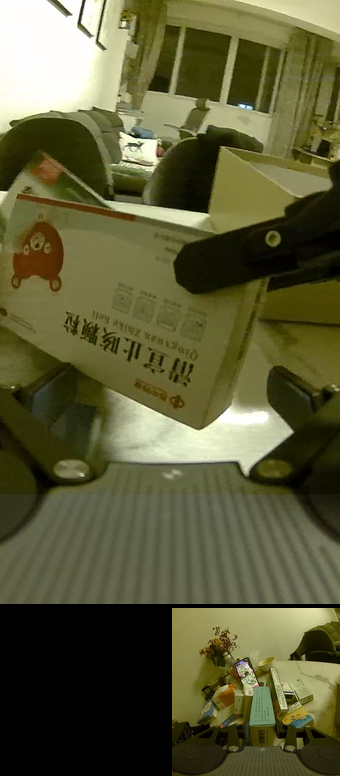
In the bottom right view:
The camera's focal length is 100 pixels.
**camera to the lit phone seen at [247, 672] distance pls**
about 433 mm

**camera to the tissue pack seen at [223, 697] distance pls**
about 457 mm

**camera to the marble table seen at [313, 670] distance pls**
about 368 mm

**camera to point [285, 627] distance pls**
about 876 mm

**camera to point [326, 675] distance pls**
about 295 mm

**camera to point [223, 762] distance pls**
about 43 mm

